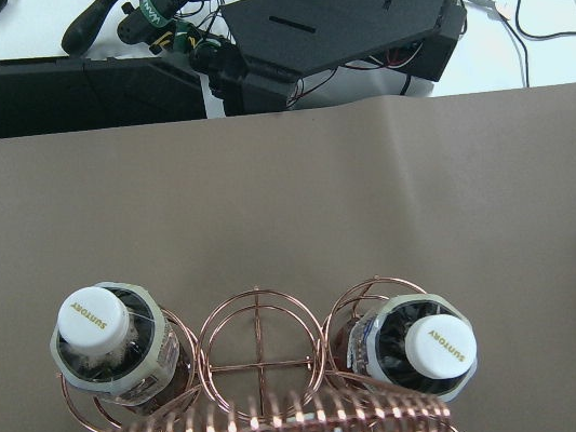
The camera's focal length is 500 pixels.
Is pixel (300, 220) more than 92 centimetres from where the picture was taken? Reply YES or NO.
NO
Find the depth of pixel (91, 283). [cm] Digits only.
45.2
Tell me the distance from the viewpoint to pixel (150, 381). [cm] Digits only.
28.1
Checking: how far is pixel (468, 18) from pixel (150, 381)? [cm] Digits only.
65.8
